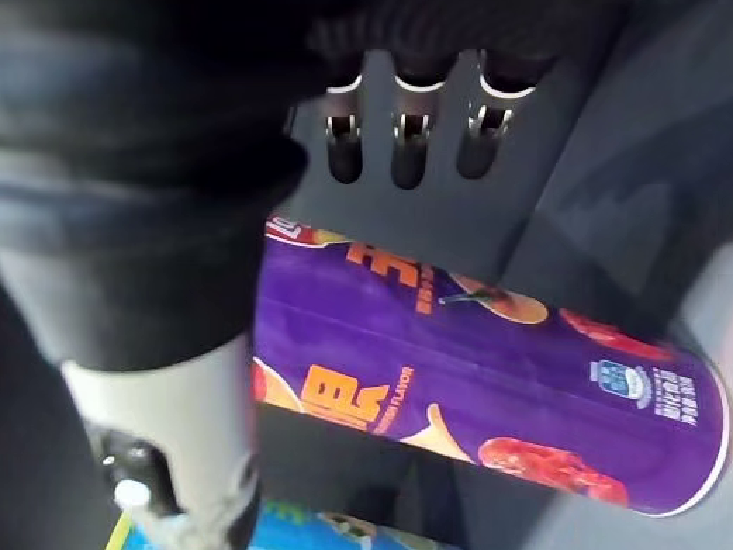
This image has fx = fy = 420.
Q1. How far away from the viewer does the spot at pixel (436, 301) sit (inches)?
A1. Approx. 5.3 in

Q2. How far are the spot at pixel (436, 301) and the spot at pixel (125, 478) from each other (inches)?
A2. Approx. 3.6 in

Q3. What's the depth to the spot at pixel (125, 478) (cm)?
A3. Approx. 7.2 cm

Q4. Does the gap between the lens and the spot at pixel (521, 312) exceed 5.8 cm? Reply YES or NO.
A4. YES

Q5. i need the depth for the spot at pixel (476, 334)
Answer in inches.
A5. Approx. 5.2 in

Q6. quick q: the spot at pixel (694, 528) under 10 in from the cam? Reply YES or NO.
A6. YES

